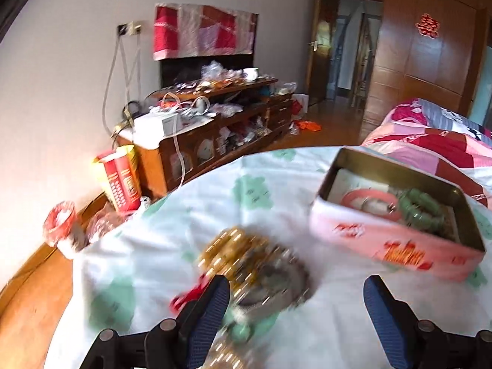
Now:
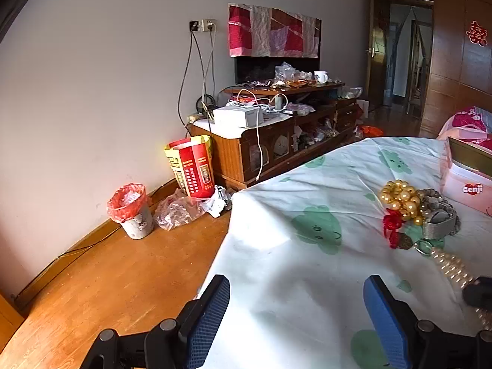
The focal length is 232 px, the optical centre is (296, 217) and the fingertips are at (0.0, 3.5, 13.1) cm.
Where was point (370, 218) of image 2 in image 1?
[174, 291]
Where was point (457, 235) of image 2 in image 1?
[303, 308]
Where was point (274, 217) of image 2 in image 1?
[84, 292]
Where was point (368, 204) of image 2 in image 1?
[180, 269]
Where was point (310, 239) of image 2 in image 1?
[99, 324]
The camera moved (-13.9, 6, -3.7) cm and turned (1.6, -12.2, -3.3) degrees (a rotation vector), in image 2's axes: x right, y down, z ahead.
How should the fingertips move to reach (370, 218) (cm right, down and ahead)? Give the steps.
Match in image 1: (174, 291)
Lens distortion: too large to triangulate
Estimated depth ≈ 21.8 cm
Right of the camera ≈ 7.3 cm
Down from the camera ≈ 0.1 cm
From the fingertips = (right, down, depth) − fingertips = (7.3, 0.1, 21.8) − (0.0, 3.5, 13.1) = (7.3, -3.4, 8.7) cm
Would closing now pinch that exact spot? no
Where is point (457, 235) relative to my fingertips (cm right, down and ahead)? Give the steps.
Match in image 1: (303, 308)
Lens distortion: too large to triangulate
Estimated depth ≈ 20.7 cm
Right of the camera ≈ 17.6 cm
Down from the camera ≈ 2.0 cm
From the fingertips = (right, down, depth) − fingertips = (17.6, 2.0, 20.7) − (0.0, 3.5, 13.1) = (17.6, -1.5, 7.6) cm
Would closing now pinch that exact spot? no
